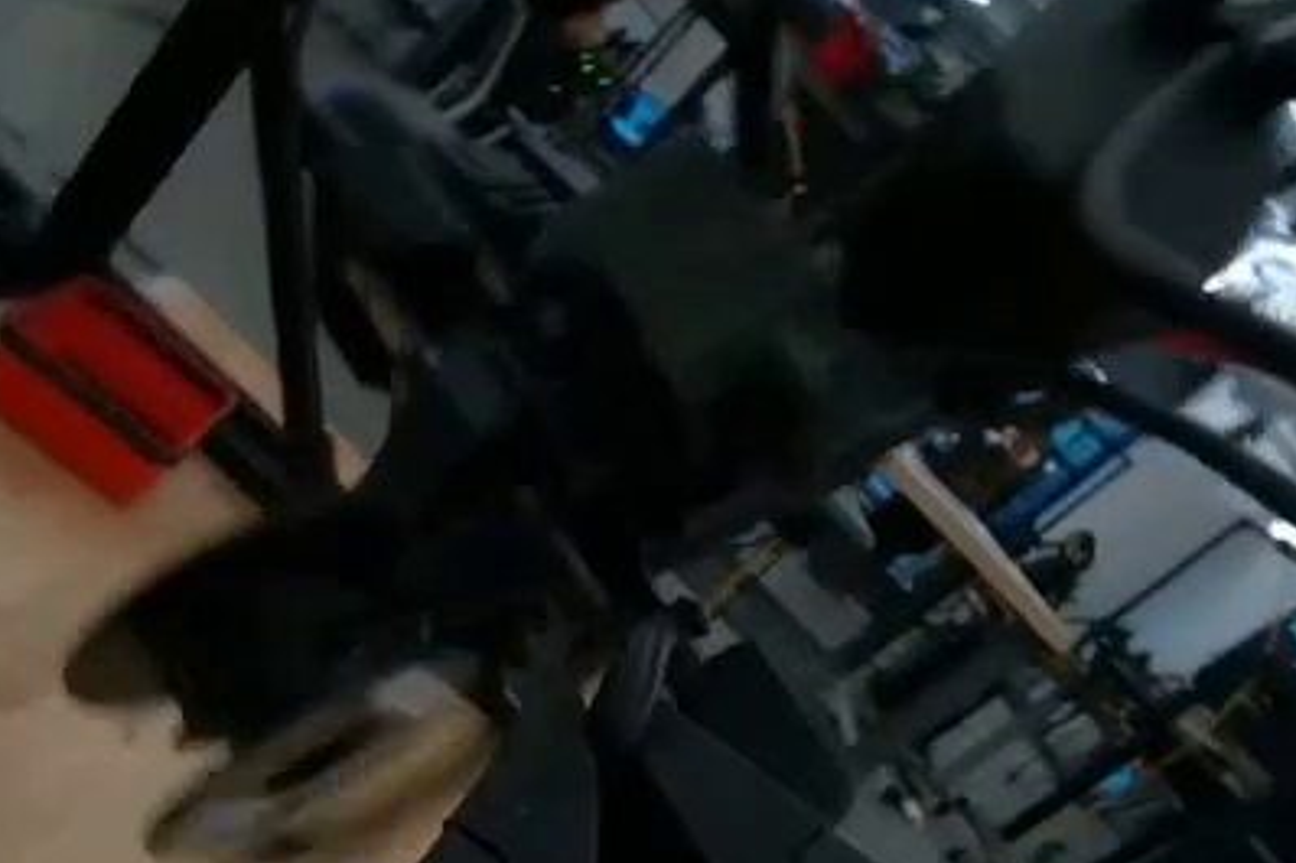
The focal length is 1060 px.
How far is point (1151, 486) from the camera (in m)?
4.350
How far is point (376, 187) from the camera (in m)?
0.248
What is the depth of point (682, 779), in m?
0.082
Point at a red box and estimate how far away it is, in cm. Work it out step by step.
Pixel: (109, 389)
Edge pixels: (14, 311), (187, 455)
Apparent span = √((187 - 14)² + (455 - 311)²) = 225 px
Actual span ≈ 11.2 cm
Depth = focal length × actual span / apparent span = 1060 × 11.2 / 225 = 52.8 cm
